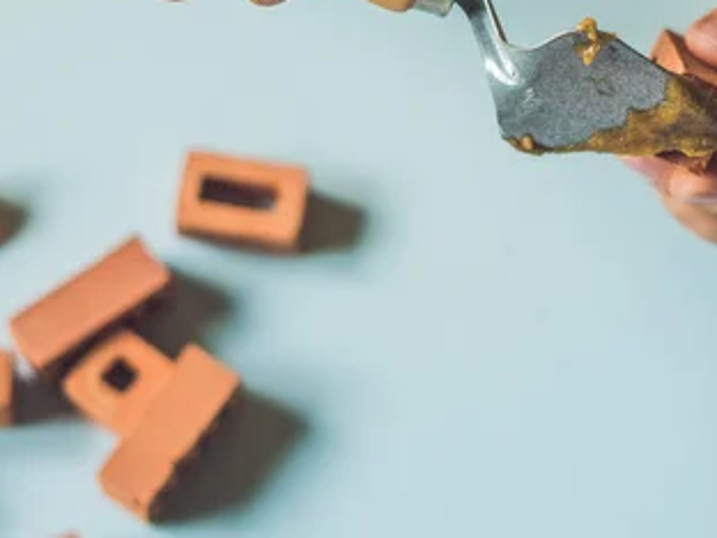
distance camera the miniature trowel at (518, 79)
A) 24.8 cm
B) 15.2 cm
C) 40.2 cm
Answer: C) 40.2 cm
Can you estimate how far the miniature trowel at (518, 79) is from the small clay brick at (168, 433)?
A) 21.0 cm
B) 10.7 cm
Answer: B) 10.7 cm
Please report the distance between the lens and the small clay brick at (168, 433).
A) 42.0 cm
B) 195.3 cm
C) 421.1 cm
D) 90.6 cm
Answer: A) 42.0 cm
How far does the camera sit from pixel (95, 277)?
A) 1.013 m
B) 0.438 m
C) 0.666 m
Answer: B) 0.438 m
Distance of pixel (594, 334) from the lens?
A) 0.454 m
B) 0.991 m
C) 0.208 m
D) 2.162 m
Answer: A) 0.454 m
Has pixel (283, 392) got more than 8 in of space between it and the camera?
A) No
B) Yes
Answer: B) Yes
